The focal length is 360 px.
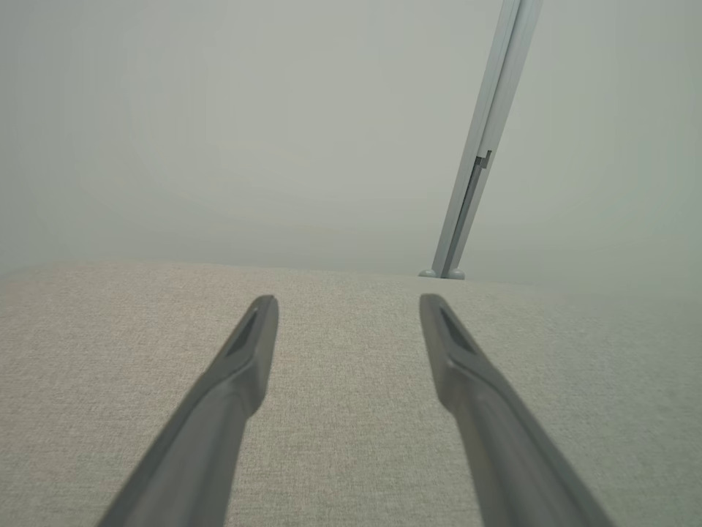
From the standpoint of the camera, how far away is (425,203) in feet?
2.455

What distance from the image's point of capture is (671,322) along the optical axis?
1.513 ft

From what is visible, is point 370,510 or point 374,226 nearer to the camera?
point 370,510

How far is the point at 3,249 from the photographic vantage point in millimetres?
697

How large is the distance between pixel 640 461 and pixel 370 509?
0.208 meters

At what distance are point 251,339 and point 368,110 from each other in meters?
0.652

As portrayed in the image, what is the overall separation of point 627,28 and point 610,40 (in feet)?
0.119

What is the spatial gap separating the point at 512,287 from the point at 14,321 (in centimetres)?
55.7

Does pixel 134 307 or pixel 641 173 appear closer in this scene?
pixel 134 307

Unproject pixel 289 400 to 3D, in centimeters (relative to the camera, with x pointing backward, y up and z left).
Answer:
(-25.7, -10.1, 4.4)

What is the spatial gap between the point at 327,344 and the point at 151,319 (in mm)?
164

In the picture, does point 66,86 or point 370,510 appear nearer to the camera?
point 370,510

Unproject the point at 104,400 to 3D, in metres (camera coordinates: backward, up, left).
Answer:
(-0.239, -0.095, 0.170)

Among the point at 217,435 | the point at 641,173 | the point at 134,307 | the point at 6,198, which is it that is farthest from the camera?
the point at 641,173

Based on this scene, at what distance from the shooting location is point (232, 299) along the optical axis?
14.69 inches

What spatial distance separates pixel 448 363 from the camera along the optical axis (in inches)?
3.16

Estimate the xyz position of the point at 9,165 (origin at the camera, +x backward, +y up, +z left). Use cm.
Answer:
(-63.3, 17.9, 61.9)

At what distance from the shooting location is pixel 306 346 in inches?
12.34

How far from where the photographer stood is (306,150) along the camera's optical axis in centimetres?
68.0

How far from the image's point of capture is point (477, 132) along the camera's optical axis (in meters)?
0.698

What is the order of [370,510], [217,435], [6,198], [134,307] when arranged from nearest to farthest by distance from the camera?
[217,435] → [370,510] → [134,307] → [6,198]

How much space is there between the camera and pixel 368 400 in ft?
0.870

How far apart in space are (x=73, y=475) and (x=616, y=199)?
100.8cm
